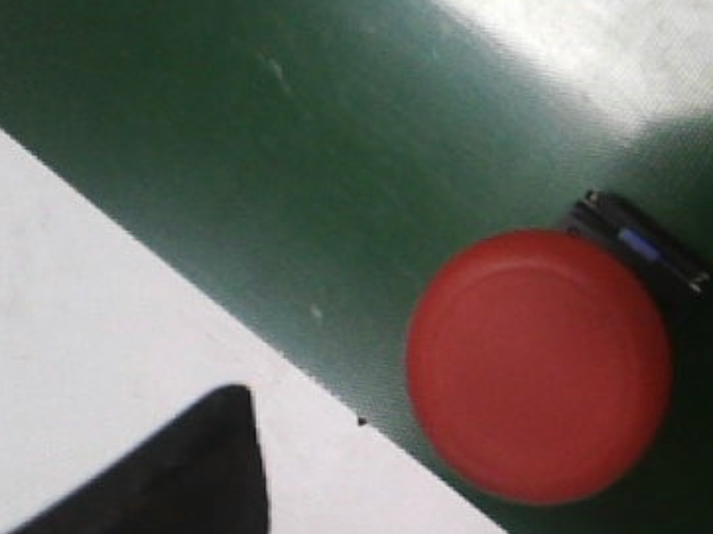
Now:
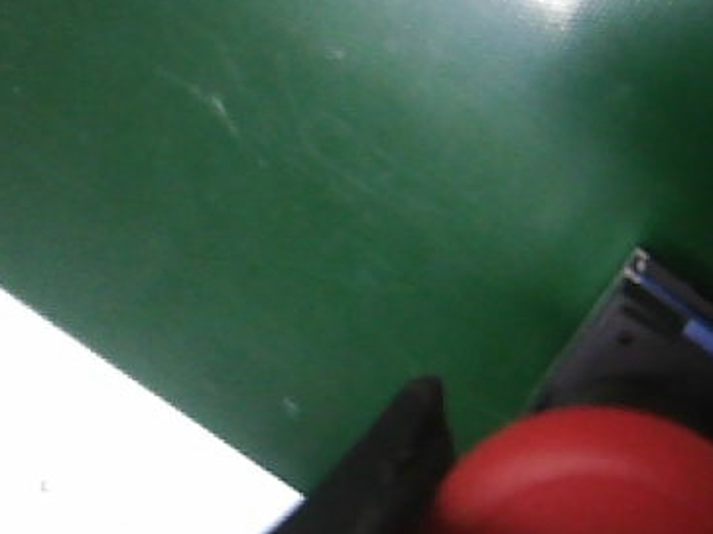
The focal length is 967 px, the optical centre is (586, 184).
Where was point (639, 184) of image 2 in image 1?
out of view
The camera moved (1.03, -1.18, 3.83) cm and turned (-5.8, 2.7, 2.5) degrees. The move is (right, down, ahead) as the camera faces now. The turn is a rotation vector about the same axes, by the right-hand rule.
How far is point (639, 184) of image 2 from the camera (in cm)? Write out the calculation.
In image 1: out of view, so can't triangulate
Depth ≈ 16.6 cm
